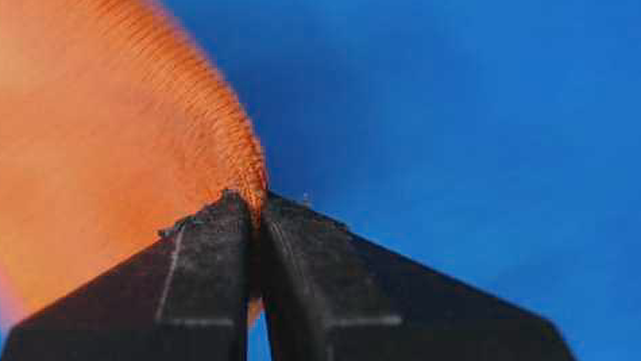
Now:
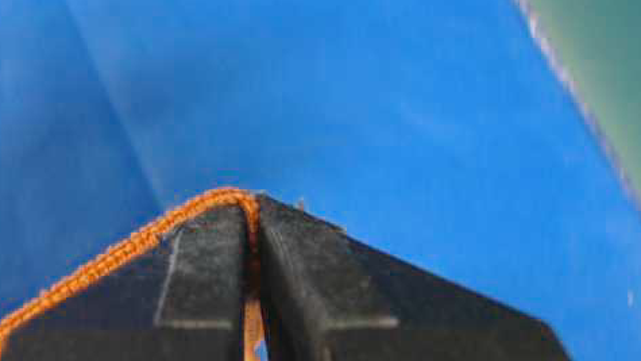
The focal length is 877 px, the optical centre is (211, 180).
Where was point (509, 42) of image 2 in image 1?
out of view
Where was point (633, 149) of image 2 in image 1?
out of view
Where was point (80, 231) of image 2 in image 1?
[279, 38]
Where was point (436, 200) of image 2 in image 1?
[620, 17]
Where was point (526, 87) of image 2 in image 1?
out of view
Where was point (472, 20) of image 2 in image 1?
out of view
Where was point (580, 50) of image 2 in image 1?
out of view
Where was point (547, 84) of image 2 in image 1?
out of view
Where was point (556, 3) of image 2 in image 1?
out of view
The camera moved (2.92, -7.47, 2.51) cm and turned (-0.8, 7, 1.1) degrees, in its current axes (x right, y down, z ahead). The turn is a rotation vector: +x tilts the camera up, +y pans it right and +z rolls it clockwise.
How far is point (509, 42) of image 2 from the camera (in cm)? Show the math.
Same point in image 1: out of view, so can't triangulate
Estimated depth ≈ 33.5 cm
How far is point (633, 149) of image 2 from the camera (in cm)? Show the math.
Same point in image 1: out of view, so can't triangulate
Estimated depth ≈ 31.7 cm
